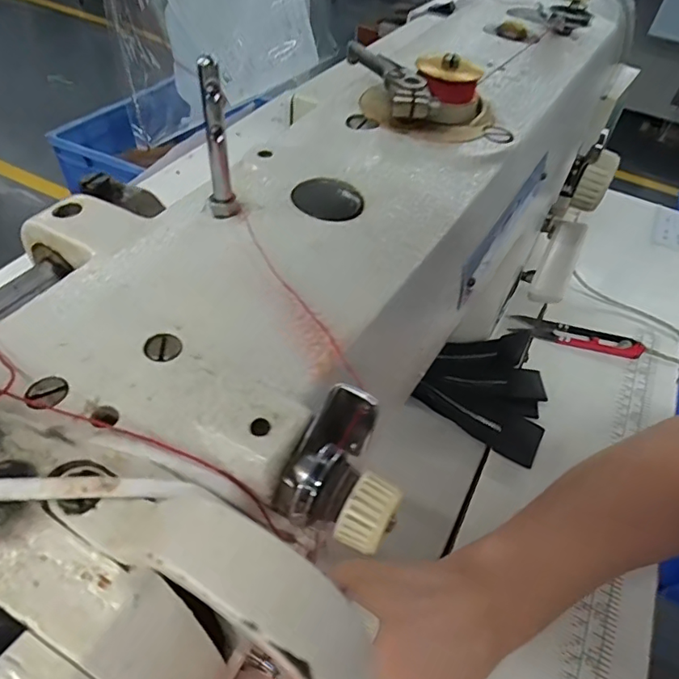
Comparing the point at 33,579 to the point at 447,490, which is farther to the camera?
the point at 447,490

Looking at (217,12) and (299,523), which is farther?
(217,12)

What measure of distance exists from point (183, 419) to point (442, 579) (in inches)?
7.87

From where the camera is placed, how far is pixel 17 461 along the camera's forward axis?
0.087 meters

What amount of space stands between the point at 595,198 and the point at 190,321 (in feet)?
1.066

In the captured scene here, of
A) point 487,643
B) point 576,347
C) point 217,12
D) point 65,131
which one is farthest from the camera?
point 65,131

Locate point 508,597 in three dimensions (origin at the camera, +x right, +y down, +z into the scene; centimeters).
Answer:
(8.1, 12.4, 24.7)

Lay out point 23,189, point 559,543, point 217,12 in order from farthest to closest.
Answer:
point 23,189
point 217,12
point 559,543

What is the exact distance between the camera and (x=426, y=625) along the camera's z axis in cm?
22.5

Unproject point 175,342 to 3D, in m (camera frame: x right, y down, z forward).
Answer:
(-0.034, 0.001, 0.108)

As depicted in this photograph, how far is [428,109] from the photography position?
0.174m

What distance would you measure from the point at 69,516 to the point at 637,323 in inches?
18.86

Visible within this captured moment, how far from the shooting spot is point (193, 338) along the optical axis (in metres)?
0.108

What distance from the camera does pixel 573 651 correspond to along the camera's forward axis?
27.2cm

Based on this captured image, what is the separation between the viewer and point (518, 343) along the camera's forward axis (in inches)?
15.70

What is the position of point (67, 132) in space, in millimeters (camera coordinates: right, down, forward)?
(-496, -378, 936)

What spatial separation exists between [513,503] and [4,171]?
7.636 ft

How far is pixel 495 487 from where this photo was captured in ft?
1.104

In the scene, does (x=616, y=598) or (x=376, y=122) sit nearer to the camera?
(x=376, y=122)

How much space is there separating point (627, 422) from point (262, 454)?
14.27 inches

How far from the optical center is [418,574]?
250 mm

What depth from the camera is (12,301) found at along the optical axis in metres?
0.136

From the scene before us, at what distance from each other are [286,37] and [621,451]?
527 mm
